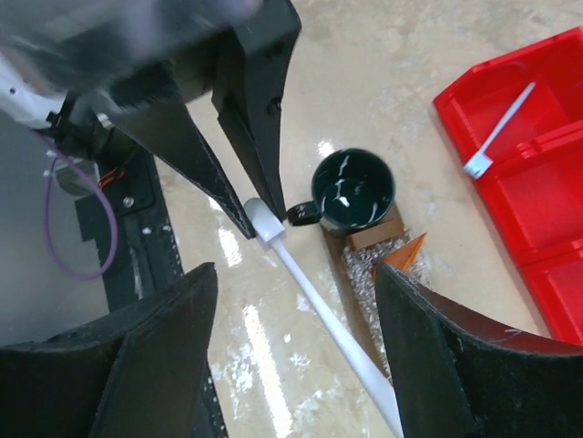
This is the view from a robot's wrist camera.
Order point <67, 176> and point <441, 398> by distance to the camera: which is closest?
point <441, 398>
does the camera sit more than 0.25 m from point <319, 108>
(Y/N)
Y
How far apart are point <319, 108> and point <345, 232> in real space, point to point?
0.224 m
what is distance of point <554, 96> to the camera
0.489 m
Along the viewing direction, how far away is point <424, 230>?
0.474 m
